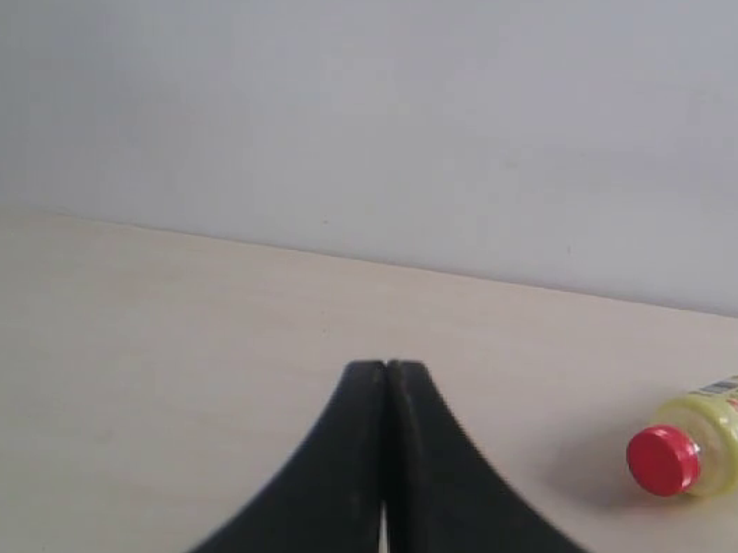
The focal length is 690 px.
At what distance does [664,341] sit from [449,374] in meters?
0.238

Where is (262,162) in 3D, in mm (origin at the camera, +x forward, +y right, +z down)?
(664, -104, -111)

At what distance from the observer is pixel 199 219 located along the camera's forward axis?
0.700 meters

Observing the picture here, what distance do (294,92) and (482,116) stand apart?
176 mm

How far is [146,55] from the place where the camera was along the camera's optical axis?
2.032 ft

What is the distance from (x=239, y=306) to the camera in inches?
23.51

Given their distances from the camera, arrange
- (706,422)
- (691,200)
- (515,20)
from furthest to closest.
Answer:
1. (691,200)
2. (515,20)
3. (706,422)

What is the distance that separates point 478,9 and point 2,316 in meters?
0.455

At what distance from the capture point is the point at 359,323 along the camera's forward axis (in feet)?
1.967

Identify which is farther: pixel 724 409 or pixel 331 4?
pixel 331 4

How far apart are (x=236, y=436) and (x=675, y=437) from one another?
0.899 ft

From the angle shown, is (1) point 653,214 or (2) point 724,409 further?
(1) point 653,214

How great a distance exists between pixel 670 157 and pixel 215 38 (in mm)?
431

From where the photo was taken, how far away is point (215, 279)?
2.071 feet

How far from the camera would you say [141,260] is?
0.647 metres

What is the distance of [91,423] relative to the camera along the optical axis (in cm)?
44.6

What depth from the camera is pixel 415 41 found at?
59.5 cm

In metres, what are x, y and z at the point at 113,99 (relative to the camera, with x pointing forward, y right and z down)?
(0.643, -0.238, -0.166)

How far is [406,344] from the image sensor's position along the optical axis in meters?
0.580

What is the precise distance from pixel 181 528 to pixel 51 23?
464 mm

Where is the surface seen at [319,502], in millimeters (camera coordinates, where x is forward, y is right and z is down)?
(76, -5, 24)

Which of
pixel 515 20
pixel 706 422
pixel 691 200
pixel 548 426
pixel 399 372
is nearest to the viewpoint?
pixel 399 372

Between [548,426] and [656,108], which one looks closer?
[548,426]
